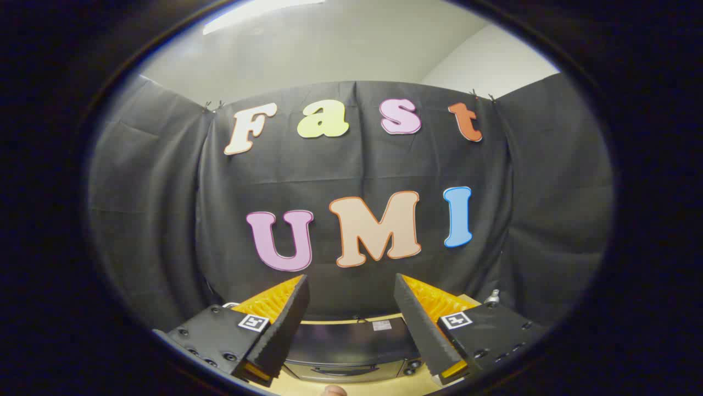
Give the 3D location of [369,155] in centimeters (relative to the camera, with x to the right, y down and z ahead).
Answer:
(6.2, -23.9, 72.6)

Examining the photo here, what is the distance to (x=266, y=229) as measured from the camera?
0.684 metres

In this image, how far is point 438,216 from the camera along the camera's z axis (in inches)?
28.42

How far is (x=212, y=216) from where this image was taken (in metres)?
0.677

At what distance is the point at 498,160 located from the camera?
2.474 feet

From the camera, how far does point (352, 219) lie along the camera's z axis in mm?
696

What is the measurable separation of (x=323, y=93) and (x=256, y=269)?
103.9cm

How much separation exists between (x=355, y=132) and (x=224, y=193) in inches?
26.98

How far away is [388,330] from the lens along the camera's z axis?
48.7cm

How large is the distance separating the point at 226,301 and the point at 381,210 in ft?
3.238

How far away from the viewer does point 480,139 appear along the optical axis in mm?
769

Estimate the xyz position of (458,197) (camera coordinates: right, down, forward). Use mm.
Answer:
(473, -40, 732)

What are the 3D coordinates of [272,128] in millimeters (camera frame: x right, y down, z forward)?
(-395, -422, 727)

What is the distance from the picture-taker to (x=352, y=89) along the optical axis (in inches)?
29.76

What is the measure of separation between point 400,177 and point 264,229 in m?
0.621

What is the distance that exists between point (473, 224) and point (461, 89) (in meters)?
1.211

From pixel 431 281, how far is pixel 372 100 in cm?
103.2

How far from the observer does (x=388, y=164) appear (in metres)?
0.726
